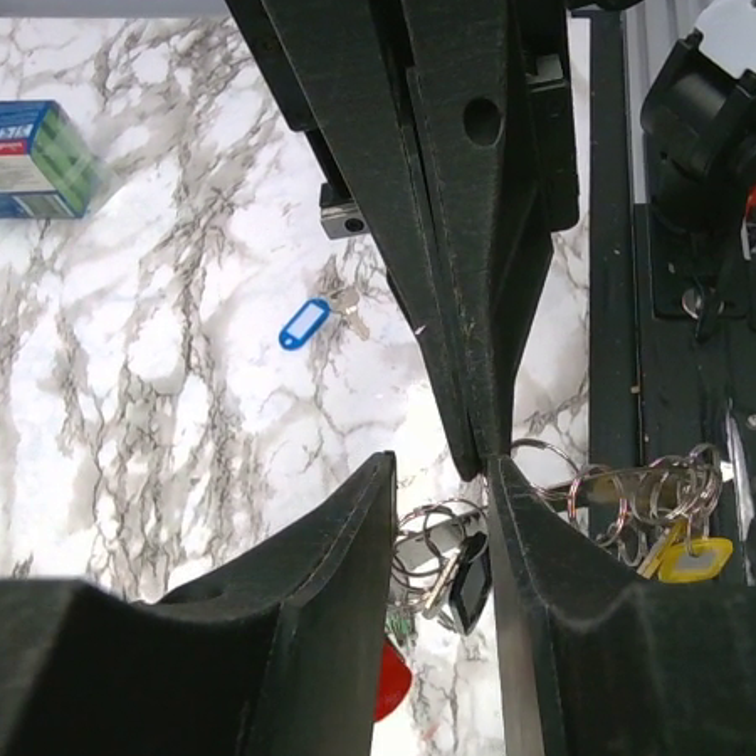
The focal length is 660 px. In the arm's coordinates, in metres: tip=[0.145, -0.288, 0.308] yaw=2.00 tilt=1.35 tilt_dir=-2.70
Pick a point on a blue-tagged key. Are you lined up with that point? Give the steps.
Blue-tagged key: at (313, 315)
Where the gripper would land if lowered straight down: (488, 631)
Gap right in the picture ≈ -0.133 m
Gap up in the picture ≈ 0.233 m
Picture right, in the arm's axes = (cos(yaw), sin(yaw)) = (cos(2.00), sin(2.00)) = (-0.416, 0.909)
Picture up, in the arm's axes = (-sin(yaw), cos(yaw)) = (-0.909, -0.416)
Move = gap right * picture right + gap up * picture up = -0.133 * (-0.416, 0.909) + 0.233 * (-0.909, -0.416) = (-0.156, -0.218) m
New position = tip + move = (0.145, -0.288) + (-0.156, -0.218) = (-0.011, -0.506) m
Distance to move = sqrt((-0.156)^2 + (-0.218)^2) = 0.268 m
Lined up (within 0.02 m)? 0.268 >= 0.02, so no
